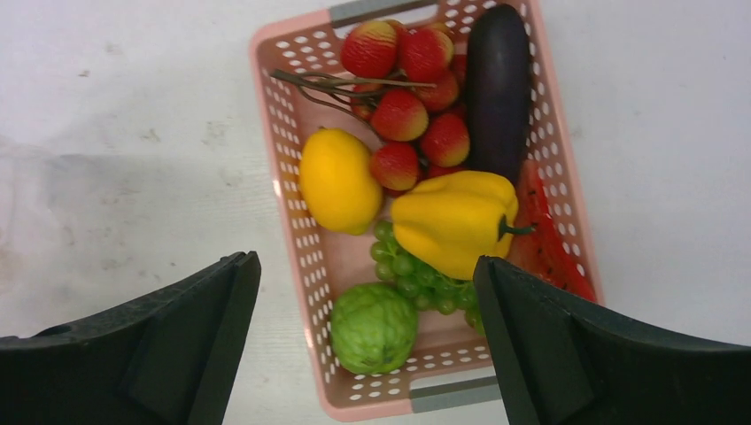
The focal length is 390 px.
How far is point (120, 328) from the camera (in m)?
0.07
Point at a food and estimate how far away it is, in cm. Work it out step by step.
Location: (398, 115)
Edges: (381, 99), (419, 136)
Apparent size = √((419 − 381)² + (136 − 99)²) = 53 px
Physical size ≈ 3.8 cm
Distance from the camera = focal length × physical size / apparent size = 390 × 3.8 / 53 = 28.0 cm
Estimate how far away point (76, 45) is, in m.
0.38
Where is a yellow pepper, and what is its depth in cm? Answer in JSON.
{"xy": [452, 221], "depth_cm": 25.6}
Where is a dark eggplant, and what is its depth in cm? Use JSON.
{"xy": [496, 80], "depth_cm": 27.7}
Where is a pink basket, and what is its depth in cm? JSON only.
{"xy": [288, 142], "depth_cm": 31.7}
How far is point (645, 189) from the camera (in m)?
0.34
